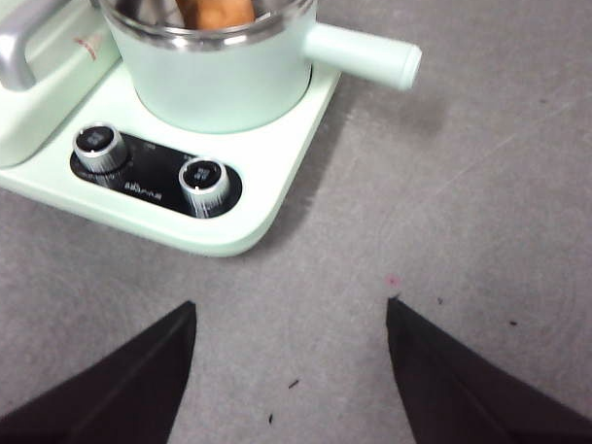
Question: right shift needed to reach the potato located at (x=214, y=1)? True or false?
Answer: False

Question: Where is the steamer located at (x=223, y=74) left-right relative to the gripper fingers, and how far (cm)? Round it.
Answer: Left 5 cm

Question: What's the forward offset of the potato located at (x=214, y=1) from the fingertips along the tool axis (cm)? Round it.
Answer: About 24 cm

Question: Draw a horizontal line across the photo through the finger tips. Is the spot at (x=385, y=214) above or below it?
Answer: Above

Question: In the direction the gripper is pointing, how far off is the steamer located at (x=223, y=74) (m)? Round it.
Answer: About 0.21 m

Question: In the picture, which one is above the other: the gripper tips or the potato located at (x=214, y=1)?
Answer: The potato located at (x=214, y=1)

